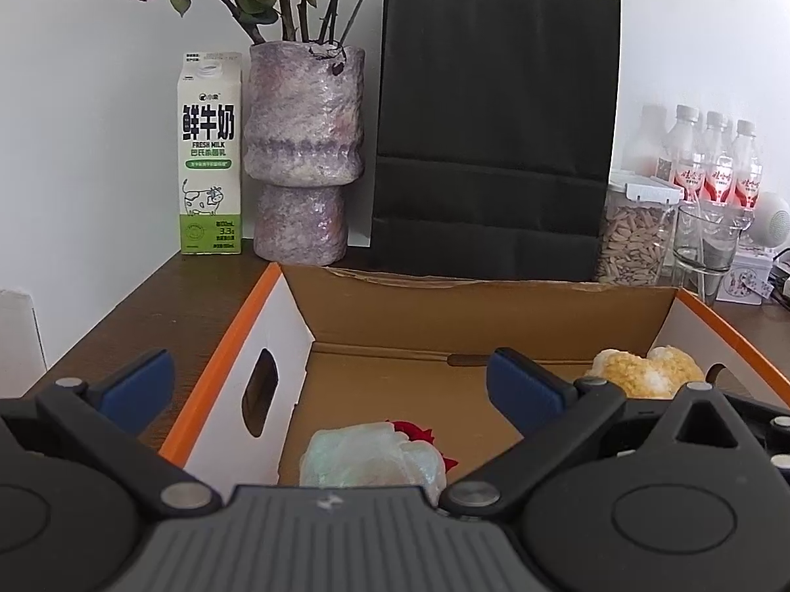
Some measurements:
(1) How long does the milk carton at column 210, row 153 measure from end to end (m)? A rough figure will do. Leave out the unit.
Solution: 0.23
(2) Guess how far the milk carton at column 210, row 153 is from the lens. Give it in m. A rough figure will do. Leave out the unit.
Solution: 0.53
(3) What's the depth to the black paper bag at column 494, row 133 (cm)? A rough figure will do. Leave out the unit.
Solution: 48
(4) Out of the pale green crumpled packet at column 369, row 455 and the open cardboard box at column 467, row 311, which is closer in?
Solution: pale green crumpled packet
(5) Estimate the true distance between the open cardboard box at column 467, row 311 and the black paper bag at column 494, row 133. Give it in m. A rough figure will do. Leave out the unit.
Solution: 0.22
